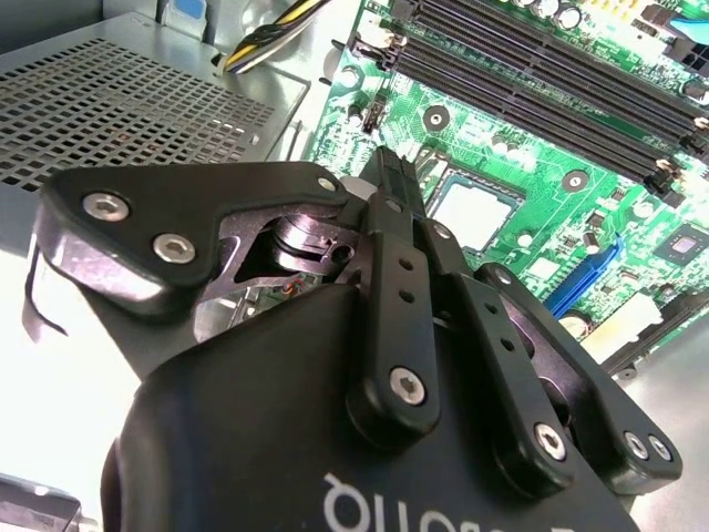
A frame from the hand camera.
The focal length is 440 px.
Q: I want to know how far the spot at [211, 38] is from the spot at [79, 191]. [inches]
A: 6.2 in
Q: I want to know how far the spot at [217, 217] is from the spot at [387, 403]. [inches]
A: 1.9 in
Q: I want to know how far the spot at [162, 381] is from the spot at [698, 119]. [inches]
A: 8.8 in
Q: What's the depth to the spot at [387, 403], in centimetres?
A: 6.5 cm
